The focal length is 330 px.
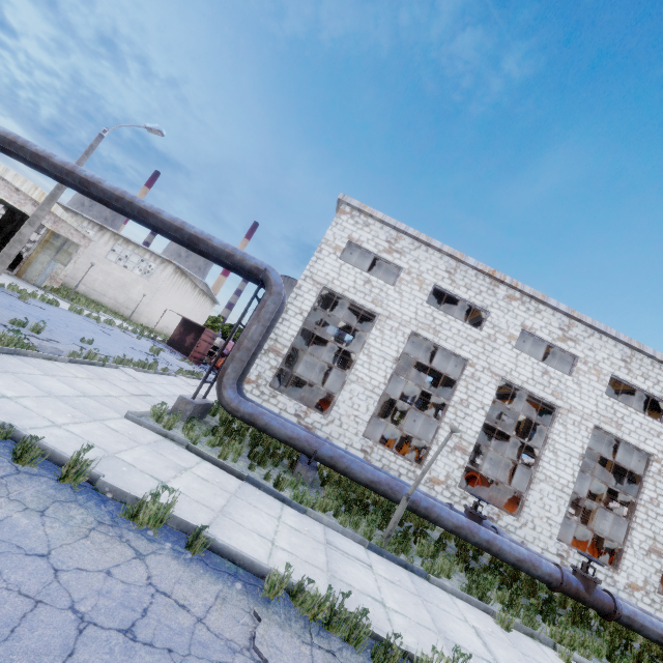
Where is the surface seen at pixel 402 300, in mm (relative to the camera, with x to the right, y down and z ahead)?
(3259, -1404, 15227)

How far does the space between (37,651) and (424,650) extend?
461 cm

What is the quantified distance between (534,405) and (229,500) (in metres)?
23.6

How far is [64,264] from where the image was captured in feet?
73.6

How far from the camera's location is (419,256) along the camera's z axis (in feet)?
51.5

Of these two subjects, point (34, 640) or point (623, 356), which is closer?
point (34, 640)

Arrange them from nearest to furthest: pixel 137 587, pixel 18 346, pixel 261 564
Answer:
pixel 137 587, pixel 261 564, pixel 18 346

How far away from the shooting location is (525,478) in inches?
787

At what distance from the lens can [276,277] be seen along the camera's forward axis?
1048cm

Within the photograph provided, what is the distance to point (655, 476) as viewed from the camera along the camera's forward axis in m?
14.4

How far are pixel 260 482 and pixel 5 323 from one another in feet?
29.6

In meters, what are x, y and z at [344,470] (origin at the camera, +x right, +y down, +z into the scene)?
(0.37, 4.00, 9.51)

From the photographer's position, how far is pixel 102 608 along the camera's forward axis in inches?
109

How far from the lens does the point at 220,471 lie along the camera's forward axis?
281 inches

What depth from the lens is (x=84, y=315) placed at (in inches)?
846

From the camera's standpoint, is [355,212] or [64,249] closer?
[355,212]

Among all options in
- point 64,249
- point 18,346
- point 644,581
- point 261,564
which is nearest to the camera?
point 261,564

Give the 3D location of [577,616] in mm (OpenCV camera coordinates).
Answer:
(7167, 8313, 9656)

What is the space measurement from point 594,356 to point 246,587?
17395 mm

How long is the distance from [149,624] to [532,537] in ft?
51.7

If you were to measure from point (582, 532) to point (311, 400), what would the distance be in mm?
18732

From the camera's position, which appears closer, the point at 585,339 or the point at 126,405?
the point at 126,405

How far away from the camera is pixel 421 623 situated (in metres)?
5.27
